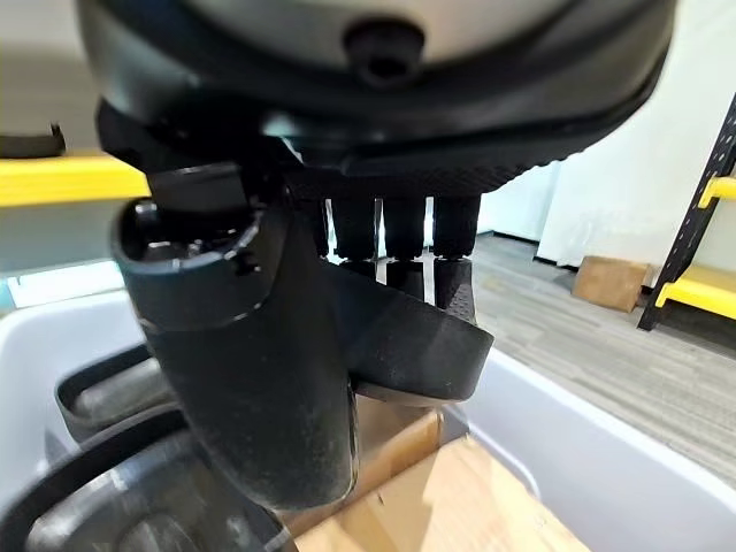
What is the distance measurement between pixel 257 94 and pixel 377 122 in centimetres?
2.1

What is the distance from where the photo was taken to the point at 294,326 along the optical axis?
69 millimetres

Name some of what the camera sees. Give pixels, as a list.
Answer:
- plain white wall (645,162)
- cardboard carton (611,281)

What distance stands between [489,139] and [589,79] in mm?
19

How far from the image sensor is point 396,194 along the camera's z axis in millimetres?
99

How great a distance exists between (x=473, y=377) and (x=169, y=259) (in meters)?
0.08

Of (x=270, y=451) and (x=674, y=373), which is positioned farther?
(x=674, y=373)

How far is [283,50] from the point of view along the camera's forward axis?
0.187 ft

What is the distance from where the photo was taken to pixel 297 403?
7.3 centimetres

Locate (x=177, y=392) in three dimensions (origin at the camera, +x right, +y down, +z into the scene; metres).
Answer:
(-0.038, 0.022, 0.071)

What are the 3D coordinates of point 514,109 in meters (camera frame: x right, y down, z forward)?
(0.026, -0.030, 0.060)

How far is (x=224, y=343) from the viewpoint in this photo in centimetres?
6.5

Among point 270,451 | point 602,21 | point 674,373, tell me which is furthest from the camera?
point 674,373

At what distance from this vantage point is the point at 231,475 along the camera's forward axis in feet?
0.26

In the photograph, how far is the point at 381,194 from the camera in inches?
3.80

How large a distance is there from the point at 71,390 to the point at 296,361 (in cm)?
35.1

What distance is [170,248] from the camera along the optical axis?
6.4 cm

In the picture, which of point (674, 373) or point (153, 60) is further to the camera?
point (674, 373)
